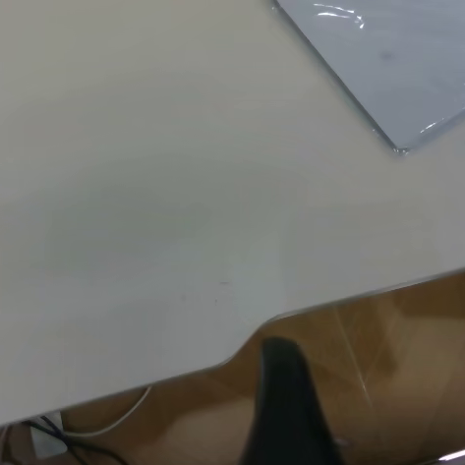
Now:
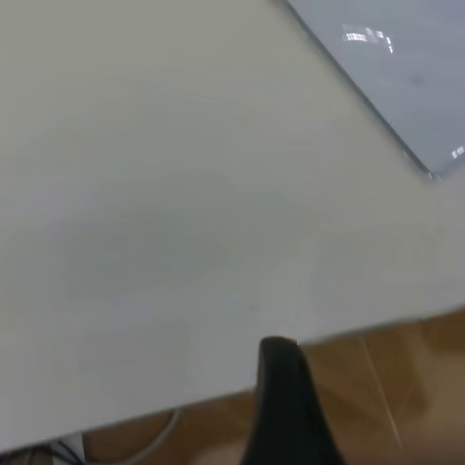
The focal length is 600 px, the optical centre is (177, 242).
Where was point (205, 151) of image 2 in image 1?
[178, 129]
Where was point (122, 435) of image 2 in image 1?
[101, 404]
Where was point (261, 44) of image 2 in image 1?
[233, 19]
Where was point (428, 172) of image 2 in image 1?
[394, 148]
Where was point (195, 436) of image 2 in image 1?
[172, 403]
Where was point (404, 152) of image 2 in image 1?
[373, 129]
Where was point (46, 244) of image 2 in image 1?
[20, 225]
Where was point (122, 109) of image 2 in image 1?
[93, 86]
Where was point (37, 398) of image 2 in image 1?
[15, 378]
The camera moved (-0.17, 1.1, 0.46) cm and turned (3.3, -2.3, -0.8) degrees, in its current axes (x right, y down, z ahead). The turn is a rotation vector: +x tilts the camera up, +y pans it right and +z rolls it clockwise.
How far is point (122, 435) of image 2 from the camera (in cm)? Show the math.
In image 1: (101, 404)
Lens distortion: small
Without the rotation = (101, 404) rotated by (-3.3, 2.3, 0.8) degrees = (122, 440)
Parallax in y = 440 - 435 = 5 px, too small to triangulate
Depth by eye ~ 127.9 cm
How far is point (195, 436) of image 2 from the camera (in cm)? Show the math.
In image 1: (172, 403)
Lens distortion: small
Without the rotation = (172, 403) rotated by (-3.3, 2.3, 0.8) degrees = (194, 441)
Parallax in y = 441 - 436 = 5 px, too small to triangulate
Depth by eye ~ 127.3 cm
